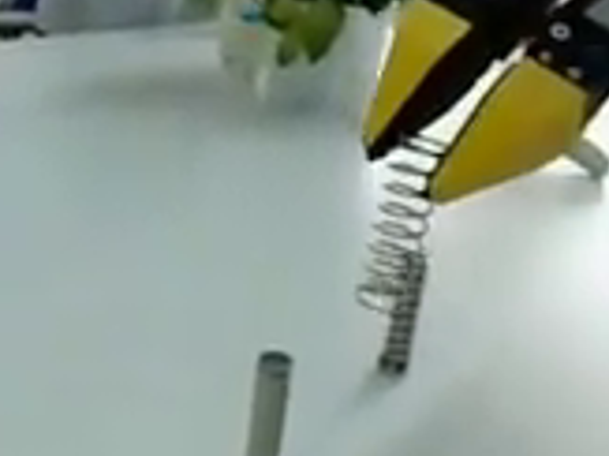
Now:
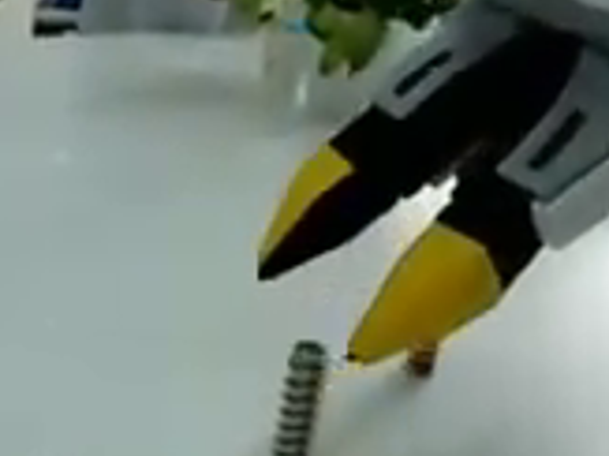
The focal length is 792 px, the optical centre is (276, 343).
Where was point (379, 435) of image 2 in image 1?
[352, 443]
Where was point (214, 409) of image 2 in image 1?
[180, 423]
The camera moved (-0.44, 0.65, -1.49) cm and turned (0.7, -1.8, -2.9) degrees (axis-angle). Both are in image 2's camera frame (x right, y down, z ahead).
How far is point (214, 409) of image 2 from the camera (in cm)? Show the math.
Match in image 1: (180, 423)
Lens distortion: small
Corrected for the turn = (180, 423) rotated by (-0.7, 1.8, 2.9) degrees = (201, 428)
Parallax in y = 428 − 409 = 19 px
Pixels from centre = 428 − 343 = 85 px
Depth = (focal length × move down − pixels from centre × move ahead) ÷ parallax = (792 × 0.65 − 85 × (-1.49)) ÷ 19 = (514.8 − (-126.65)) ÷ 19 = 641.45 ÷ 19 = 33.8 cm
